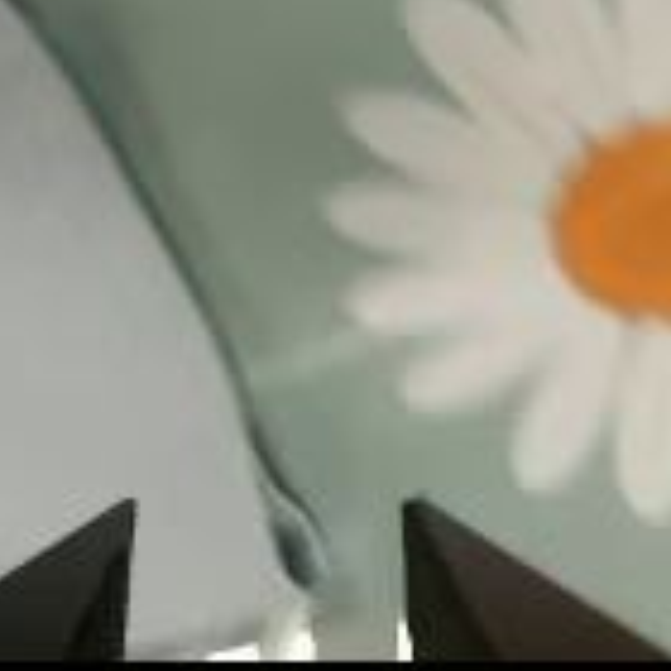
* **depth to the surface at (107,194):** 10 in.
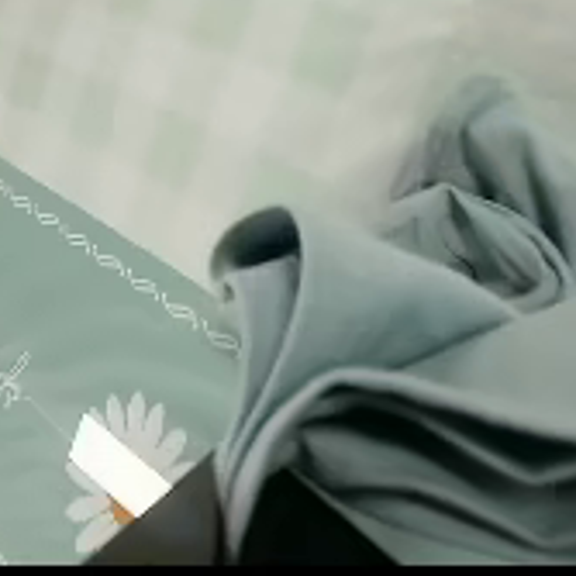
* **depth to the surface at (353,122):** 15 in.
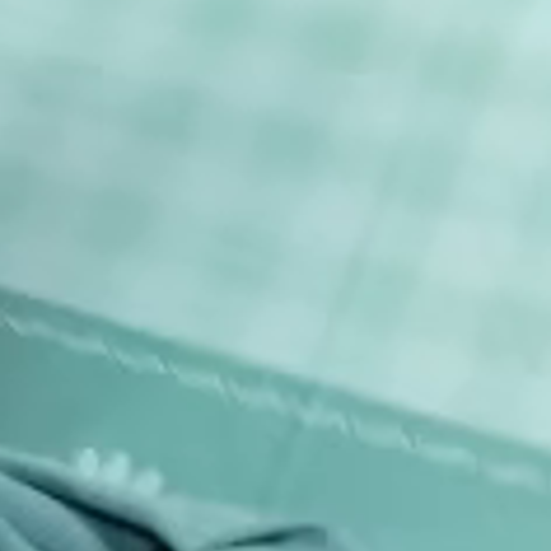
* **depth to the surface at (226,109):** 25 in.
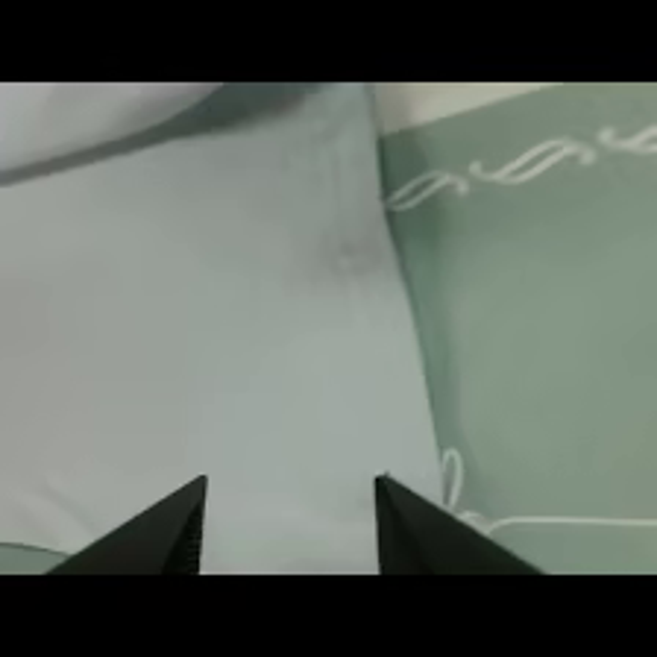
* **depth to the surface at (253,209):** 10 in.
